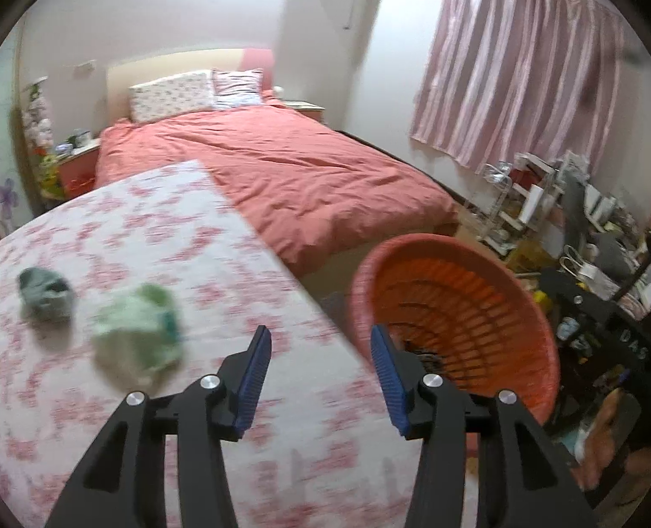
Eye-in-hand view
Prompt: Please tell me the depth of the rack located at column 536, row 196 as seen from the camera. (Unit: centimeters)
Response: 126.5 cm

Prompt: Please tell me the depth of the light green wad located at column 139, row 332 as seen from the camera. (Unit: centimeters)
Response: 13.2 cm

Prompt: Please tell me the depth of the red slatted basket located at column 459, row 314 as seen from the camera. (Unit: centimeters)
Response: 37.8 cm

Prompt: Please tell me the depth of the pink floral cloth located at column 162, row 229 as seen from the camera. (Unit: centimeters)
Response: 24.6 cm

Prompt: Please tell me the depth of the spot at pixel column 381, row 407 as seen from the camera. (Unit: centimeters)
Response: 15.7 cm

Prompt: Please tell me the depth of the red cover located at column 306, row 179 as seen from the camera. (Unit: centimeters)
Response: 92.2 cm

